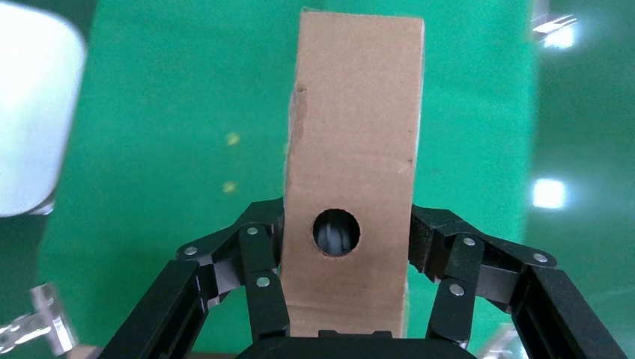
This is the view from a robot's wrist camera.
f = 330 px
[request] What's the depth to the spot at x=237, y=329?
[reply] 37.8 centimetres
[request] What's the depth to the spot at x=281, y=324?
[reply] 7.7 centimetres
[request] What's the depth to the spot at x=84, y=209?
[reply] 36.6 centimetres
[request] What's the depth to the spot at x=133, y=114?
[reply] 37.7 centimetres
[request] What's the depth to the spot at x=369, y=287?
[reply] 12.4 centimetres
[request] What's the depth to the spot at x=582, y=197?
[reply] 44.3 centimetres
